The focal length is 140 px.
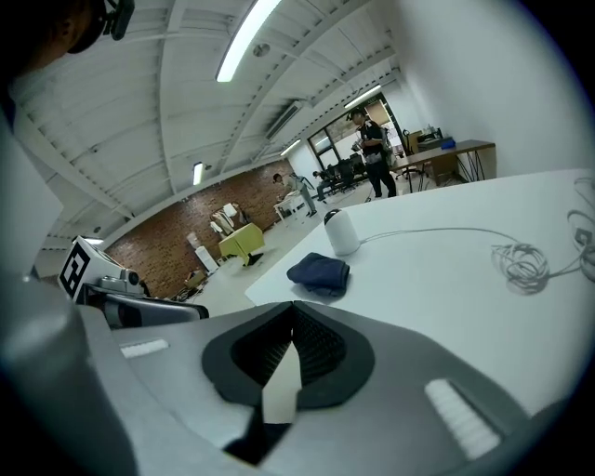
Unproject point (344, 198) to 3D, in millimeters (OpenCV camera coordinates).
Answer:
(1460, -1037, 3967)

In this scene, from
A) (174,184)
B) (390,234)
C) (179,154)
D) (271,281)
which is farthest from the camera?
(174,184)

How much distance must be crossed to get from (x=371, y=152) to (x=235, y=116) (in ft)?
8.912

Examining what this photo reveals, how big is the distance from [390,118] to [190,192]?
6.770 metres

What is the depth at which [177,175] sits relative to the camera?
2915mm

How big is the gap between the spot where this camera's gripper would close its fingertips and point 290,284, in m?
0.259

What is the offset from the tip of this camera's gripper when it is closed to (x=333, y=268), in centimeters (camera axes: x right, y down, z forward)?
(7.9, 1.3, 15.1)

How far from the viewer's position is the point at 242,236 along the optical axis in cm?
264.0

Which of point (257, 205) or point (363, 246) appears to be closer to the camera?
point (363, 246)

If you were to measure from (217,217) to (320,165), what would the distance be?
13.622ft

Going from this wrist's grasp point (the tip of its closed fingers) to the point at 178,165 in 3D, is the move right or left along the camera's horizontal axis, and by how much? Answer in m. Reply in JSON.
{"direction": "left", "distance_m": 2.784}

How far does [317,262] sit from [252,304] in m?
1.723

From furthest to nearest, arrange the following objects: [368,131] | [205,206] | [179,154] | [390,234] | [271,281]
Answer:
[205,206] → [179,154] → [368,131] → [271,281] → [390,234]

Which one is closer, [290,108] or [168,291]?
[290,108]

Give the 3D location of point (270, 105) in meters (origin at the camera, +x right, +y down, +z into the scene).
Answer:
(-0.559, -2.858, 2.466)

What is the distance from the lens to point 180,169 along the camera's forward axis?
2.831m

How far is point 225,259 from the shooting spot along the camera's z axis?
13.750 ft

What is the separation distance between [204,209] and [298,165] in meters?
3.995

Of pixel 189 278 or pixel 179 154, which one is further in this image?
pixel 189 278

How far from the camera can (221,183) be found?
4434 mm

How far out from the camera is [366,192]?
344.2cm

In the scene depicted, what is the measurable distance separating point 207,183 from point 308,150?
3873 millimetres

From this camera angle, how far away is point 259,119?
2.845 metres

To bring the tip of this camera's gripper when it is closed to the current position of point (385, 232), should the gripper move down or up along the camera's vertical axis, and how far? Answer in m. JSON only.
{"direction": "up", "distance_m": 0.054}

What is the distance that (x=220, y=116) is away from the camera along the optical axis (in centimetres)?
203.0

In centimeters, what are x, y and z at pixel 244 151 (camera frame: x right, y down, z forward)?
(-164.0, -269.5, 406.9)

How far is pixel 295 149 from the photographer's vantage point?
5179 mm
